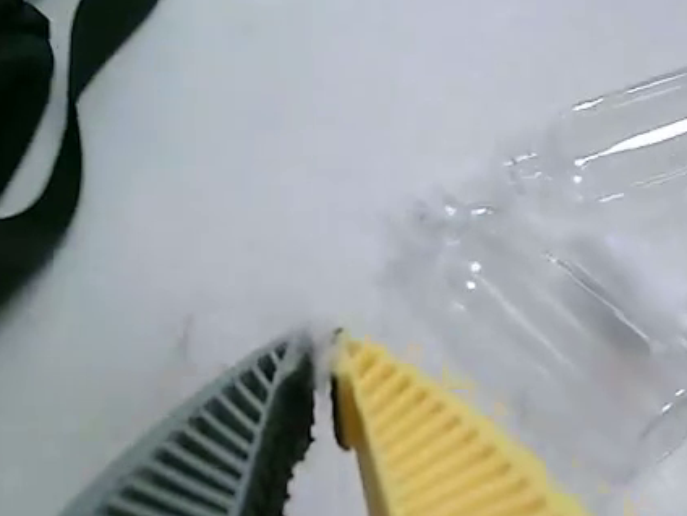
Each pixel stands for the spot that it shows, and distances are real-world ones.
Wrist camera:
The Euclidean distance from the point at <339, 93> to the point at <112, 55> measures twelve centimetres.
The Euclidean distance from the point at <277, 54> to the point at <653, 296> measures nineteen centimetres.
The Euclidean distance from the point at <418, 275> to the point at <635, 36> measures fourteen centimetres.
